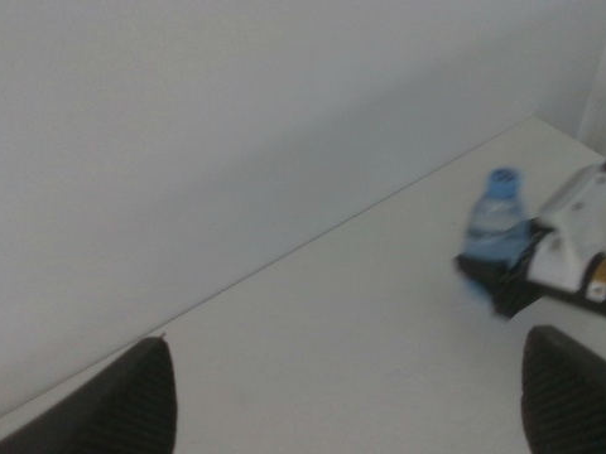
* **point [442, 293] z-depth (millimetres):** 706
* **point [173, 237] distance to camera (millimetres):** 625
* **point [378, 246] or point [499, 271] farther away:** point [378, 246]
* **point [0, 332] camera range (millimetres):** 568
* **measured depth of point [433, 129] (millimetres):** 774
* **dist point [378, 246] to point [173, 237] (millimetres):** 287
* **straight-line distance point [433, 129] to point [0, 332] (millimetres):** 564
